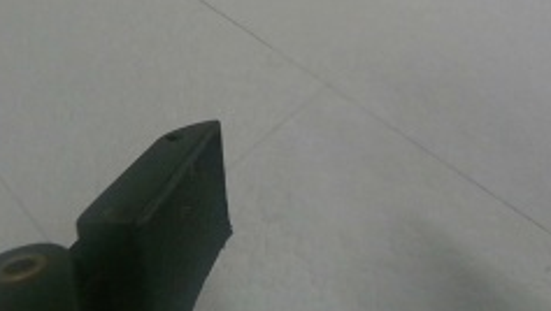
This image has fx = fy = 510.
What's the camera's distance to the point at (514, 119)? Report lengths in cm. Round it. Reply in plain English.
The point at (514, 119) sits about 15 cm away.
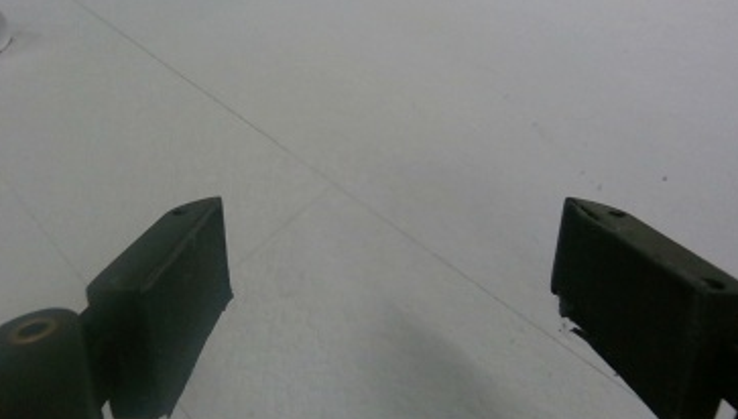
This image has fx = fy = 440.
What's the camera's distance to the point at (379, 356)? Report lengths in cm. Round it. Reply in plain English.
The point at (379, 356) sits about 14 cm away.
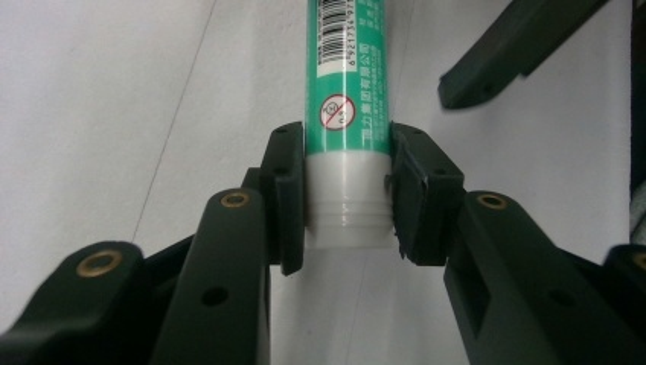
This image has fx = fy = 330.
What's the camera's distance to the point at (276, 20)? Report lengths in cm. Round it. Reply in plain English.
The point at (276, 20) sits about 15 cm away.
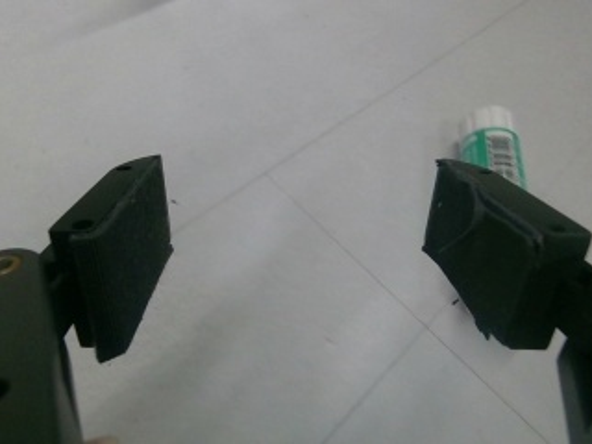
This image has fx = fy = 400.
What's the camera's distance to the point at (533, 160)? Report lengths in cm. Round it. Reply in plain English.
The point at (533, 160) sits about 21 cm away.
